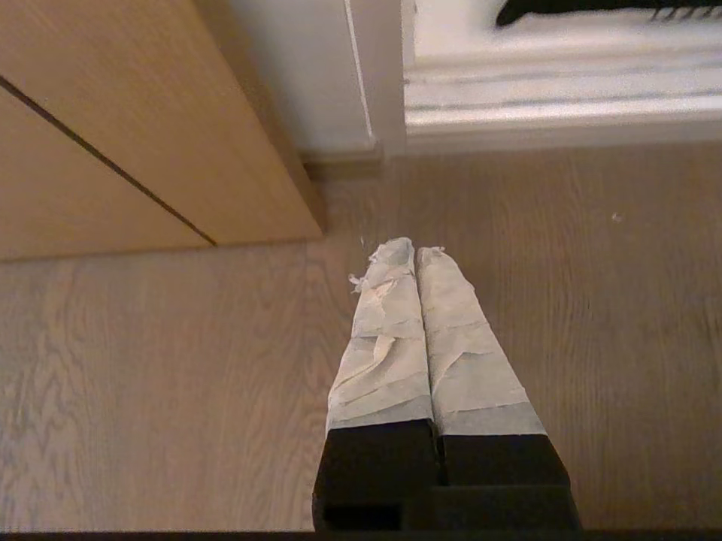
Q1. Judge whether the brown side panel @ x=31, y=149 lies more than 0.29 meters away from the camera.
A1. Yes.

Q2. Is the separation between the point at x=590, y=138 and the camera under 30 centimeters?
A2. No.

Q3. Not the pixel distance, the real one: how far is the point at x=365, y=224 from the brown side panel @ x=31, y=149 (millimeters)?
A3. 413 millimeters.

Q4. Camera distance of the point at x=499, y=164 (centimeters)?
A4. 70.6 centimeters.

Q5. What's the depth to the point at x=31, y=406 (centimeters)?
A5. 68.3 centimeters.

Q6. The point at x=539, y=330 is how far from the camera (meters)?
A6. 0.643 meters.

